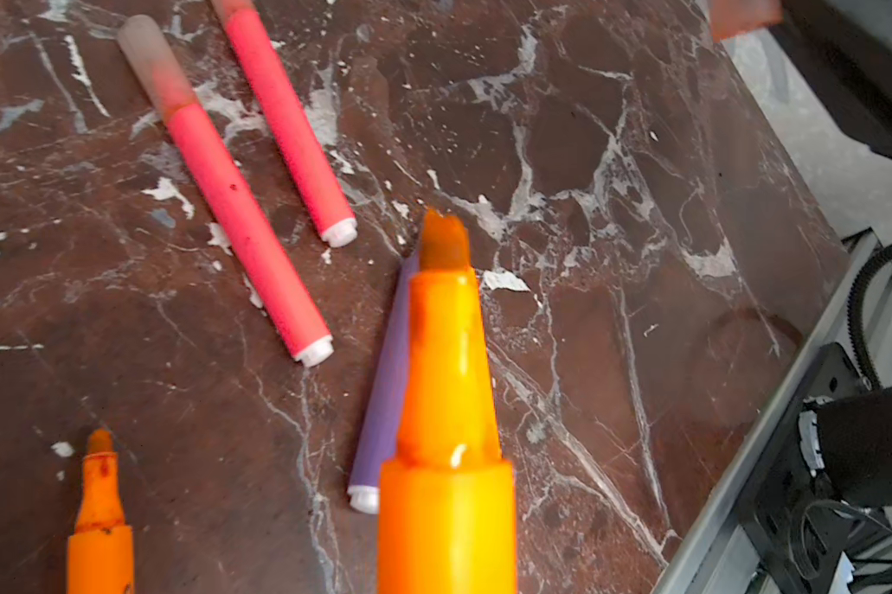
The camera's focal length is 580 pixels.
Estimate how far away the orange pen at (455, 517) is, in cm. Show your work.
True size ≈ 1.4 cm
Edges: (379, 518), (514, 517)
Size in the image = √((514 − 379)² + (518 − 517)²) = 135 px
Depth = focal length × true size / size in the image = 580 × 1.4 / 135 = 6.0 cm
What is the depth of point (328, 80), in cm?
27.0
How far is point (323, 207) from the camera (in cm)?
23.1
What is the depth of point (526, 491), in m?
0.251
